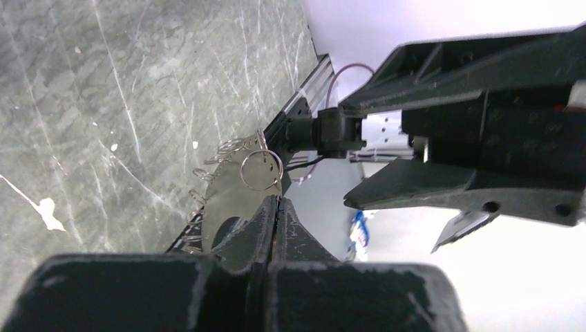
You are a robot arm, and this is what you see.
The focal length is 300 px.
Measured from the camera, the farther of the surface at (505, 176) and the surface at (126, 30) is the surface at (126, 30).
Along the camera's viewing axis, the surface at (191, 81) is 39.0 centimeters out.
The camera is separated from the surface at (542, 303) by 124.0 centimeters.
